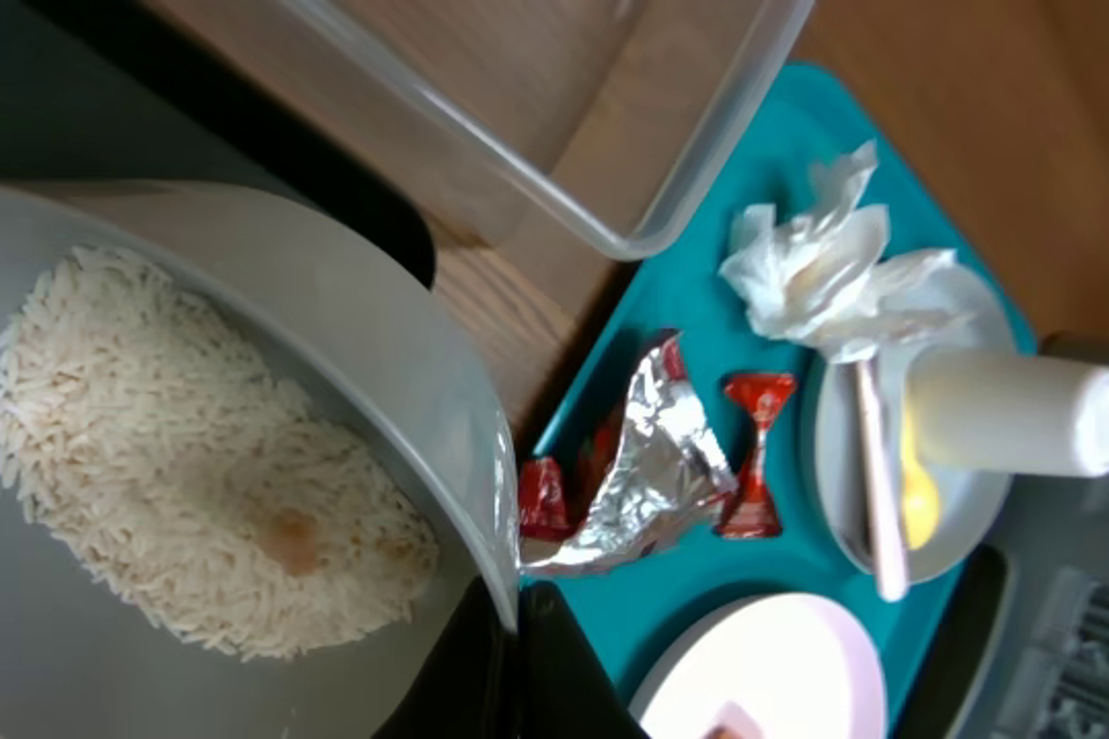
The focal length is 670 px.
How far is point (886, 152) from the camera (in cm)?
36.0
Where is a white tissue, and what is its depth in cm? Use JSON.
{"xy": [810, 280], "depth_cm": 30.5}
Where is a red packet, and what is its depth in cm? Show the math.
Location: (760, 393)
Endpoints: (751, 536), (760, 374)
Apparent size = √((760 - 751)² + (536 - 374)²) = 162 px
True size ≈ 8.1 cm
Depth = focal length × true size / apparent size = 670 × 8.1 / 162 = 33.5 cm
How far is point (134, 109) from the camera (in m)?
0.222
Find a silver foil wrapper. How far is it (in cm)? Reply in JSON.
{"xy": [668, 485], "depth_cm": 30.0}
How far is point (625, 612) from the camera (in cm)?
32.0
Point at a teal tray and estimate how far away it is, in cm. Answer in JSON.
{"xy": [637, 604], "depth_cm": 32.3}
